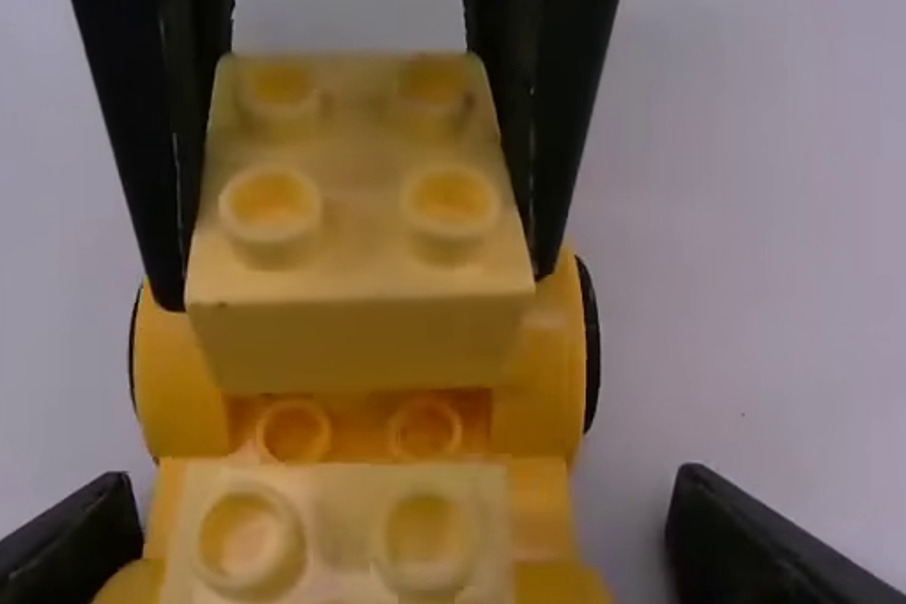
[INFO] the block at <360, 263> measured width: 3.2 centimetres
